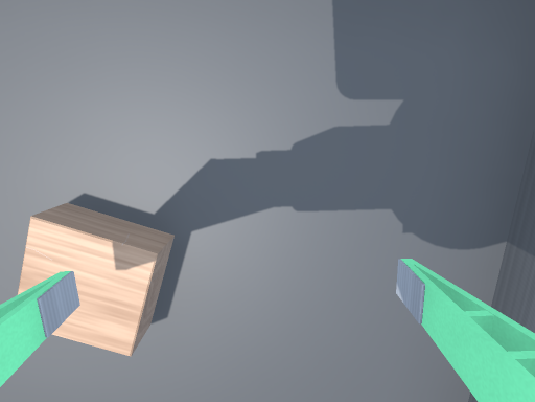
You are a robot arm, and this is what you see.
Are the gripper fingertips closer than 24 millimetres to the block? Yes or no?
no
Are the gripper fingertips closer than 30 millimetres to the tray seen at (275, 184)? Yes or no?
no
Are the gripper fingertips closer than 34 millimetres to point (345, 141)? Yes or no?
no
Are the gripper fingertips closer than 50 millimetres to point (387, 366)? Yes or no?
no
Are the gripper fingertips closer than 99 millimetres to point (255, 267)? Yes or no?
yes
